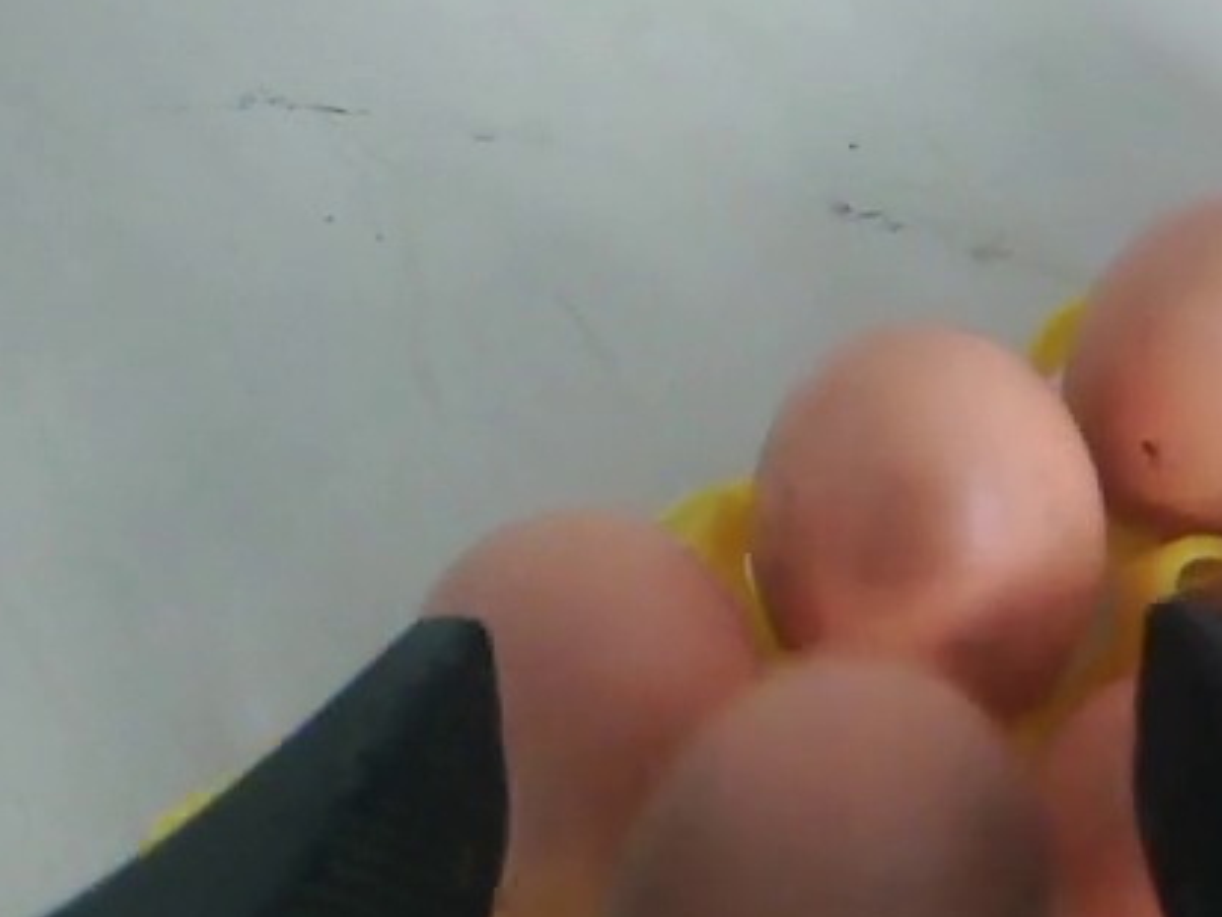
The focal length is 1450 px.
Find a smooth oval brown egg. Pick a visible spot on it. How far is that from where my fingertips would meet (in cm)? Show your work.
Where the fingertips would meet: pixel (816, 721), depth: about 12.0 cm
Smooth oval brown egg: pixel (930, 507), depth: about 15.4 cm
Ahead = object depth - fingertip depth = 15.4 - 12.0 = 3.4 cm
Right of the fingertips: about 1.2 cm
Down from the fingertips: about -1.3 cm
Distance = sqrt(ahead^2 + right^2 + down^2) = sqrt(3.4^2 + 1.2^2 + (-1.3)^2) = 3.8 cm
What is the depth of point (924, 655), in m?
0.15
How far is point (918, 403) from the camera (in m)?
0.16
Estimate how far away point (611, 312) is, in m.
0.26
